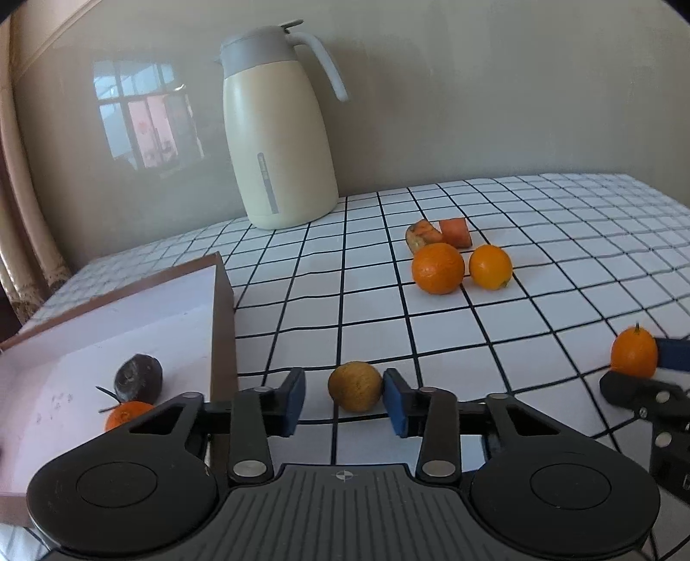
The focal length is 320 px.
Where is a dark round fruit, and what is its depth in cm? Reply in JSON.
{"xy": [140, 376], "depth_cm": 17.8}
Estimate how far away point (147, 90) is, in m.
0.39
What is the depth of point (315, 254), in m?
0.34
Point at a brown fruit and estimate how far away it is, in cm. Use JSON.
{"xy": [355, 382], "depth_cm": 14.9}
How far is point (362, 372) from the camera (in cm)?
15.1
